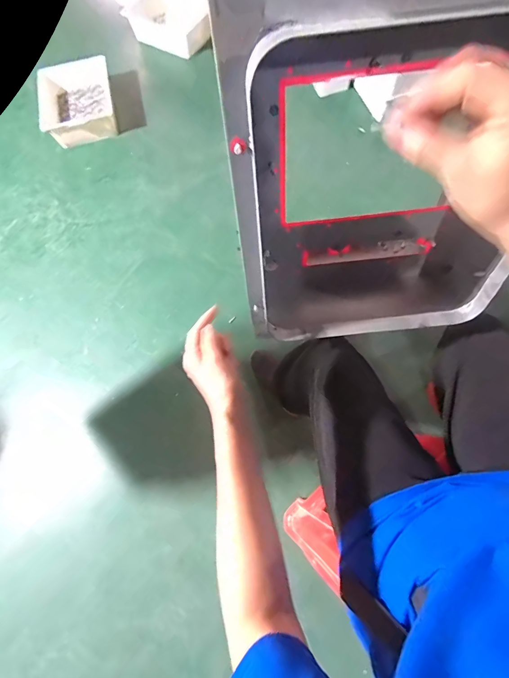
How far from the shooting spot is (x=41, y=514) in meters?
1.067

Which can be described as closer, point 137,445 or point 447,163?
point 447,163

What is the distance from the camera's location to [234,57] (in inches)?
10.67

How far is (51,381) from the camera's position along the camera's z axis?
124.1cm

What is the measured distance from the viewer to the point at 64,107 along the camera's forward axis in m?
1.553

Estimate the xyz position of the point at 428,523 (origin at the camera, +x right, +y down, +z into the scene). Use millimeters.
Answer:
(198, 210, 393)

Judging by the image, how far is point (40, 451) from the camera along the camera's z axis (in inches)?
45.54

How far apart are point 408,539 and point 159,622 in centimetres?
79.6

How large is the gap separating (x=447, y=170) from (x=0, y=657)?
136.1 cm

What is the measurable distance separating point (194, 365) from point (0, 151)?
1669 mm

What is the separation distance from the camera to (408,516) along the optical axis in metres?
0.414

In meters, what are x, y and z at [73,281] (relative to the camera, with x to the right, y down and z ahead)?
(-0.663, -0.210, 1.262)

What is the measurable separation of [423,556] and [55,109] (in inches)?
73.86

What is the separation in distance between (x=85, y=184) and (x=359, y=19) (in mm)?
1432

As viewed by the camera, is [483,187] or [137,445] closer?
[483,187]

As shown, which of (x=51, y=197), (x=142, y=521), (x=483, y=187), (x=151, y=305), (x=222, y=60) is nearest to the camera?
(x=483, y=187)

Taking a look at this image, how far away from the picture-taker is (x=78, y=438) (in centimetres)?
122.5

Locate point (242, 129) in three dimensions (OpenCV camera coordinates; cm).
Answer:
(-1.1, -19.2, 31.5)

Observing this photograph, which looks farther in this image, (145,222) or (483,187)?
(145,222)

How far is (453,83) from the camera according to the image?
0.208 m

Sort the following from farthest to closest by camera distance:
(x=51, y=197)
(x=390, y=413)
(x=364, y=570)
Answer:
1. (x=51, y=197)
2. (x=390, y=413)
3. (x=364, y=570)

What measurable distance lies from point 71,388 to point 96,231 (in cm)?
59.5

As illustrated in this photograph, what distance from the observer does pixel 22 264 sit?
4.206 ft
